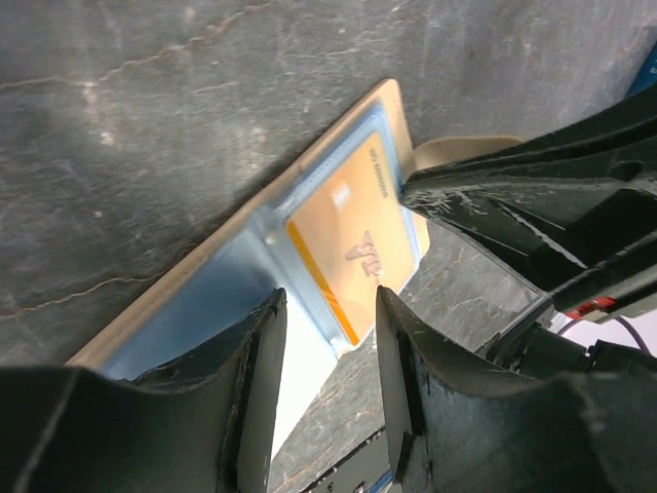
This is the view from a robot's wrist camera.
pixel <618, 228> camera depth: 0.154 meters
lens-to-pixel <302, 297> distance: 0.158 meters
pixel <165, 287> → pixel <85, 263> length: 0.024 meters
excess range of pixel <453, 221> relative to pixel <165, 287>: 0.058 meters
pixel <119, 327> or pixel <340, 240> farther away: pixel <340, 240>
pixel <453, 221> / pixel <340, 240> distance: 0.055 meters
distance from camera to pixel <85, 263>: 0.102 meters
